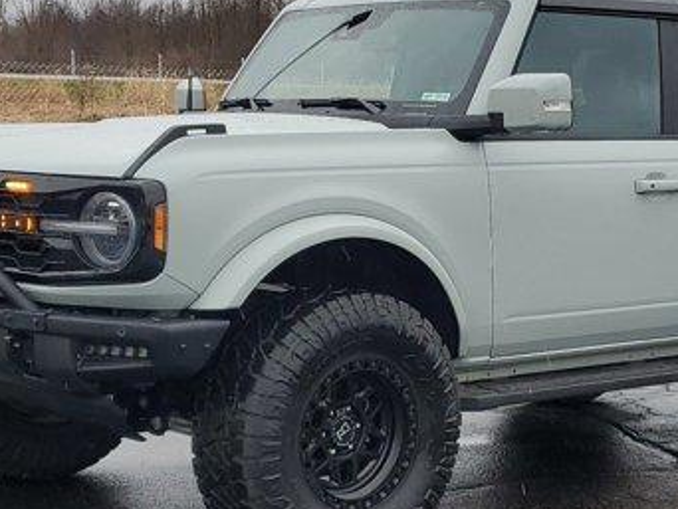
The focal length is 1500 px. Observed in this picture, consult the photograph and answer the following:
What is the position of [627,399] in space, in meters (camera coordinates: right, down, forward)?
(1.57, 0.79, 8.08)

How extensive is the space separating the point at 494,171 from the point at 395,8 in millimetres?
1043

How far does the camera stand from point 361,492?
502 cm

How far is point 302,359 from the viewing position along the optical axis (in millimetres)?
4770

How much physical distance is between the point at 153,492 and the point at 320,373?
59.1 inches

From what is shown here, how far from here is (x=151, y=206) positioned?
4.55 meters

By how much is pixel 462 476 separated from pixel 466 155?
1667 mm

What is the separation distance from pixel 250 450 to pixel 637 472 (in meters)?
2.35

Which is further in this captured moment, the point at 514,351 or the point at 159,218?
the point at 514,351

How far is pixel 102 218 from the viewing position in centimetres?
465

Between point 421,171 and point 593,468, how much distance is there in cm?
198

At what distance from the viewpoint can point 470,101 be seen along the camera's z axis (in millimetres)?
5457

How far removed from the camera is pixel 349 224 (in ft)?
16.1

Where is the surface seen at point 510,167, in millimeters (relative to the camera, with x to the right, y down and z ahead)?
(621, -316, 5410)

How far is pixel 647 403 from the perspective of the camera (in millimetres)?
7964

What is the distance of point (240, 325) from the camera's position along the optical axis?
4953mm

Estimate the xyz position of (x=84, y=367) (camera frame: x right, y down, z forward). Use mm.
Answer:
(-771, 343, 4615)

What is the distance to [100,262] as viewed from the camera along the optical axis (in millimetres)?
4642

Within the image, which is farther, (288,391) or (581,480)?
(581,480)

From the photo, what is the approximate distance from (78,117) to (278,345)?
15939mm

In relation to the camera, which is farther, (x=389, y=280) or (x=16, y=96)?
(x=16, y=96)

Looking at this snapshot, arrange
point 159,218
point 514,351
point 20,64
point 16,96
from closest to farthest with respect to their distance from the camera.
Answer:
point 159,218 < point 514,351 < point 16,96 < point 20,64

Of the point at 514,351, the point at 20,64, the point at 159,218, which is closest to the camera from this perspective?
the point at 159,218
